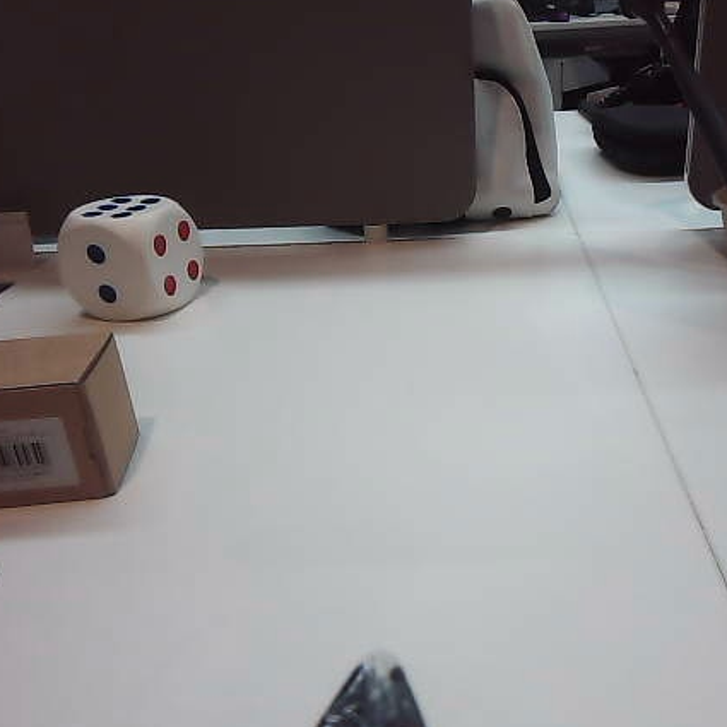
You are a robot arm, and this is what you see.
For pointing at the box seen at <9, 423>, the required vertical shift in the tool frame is down.
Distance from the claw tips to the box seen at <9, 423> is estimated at 35.4 cm.
